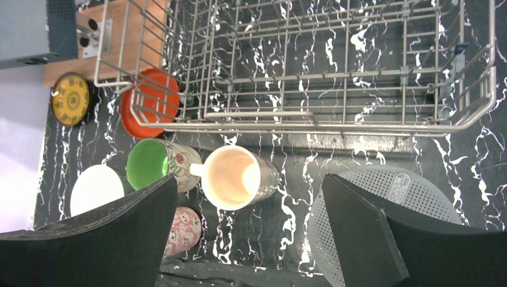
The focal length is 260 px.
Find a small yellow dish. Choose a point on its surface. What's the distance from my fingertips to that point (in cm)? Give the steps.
Where the fingertips would meet: at (250, 179), depth ≈ 14.9 cm
Small yellow dish: at (71, 99), depth ≈ 72.0 cm
Forward = object depth − fingertip depth = 72.0 − 14.9 = 57.1 cm
Right of the fingertips ≈ -51.1 cm
Down from the fingertips ≈ -15.0 cm
Distance = √(forward² + right² + down²) = √(57.1² + (-51.1)² + (-15.0)²) = 78.1 cm
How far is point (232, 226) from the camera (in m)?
0.51
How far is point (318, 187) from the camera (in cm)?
46.2
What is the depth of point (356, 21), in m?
0.48
